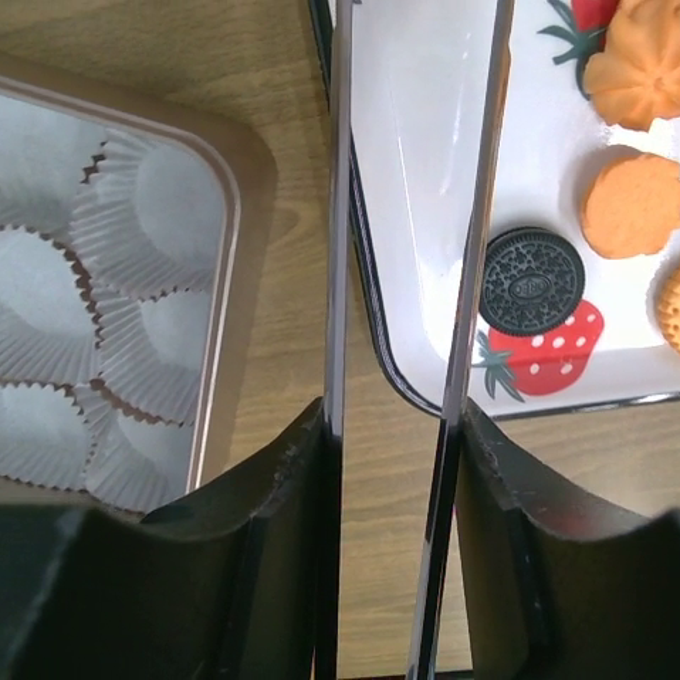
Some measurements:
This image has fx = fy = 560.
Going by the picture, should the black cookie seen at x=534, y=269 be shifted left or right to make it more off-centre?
right
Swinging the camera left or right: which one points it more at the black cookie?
right
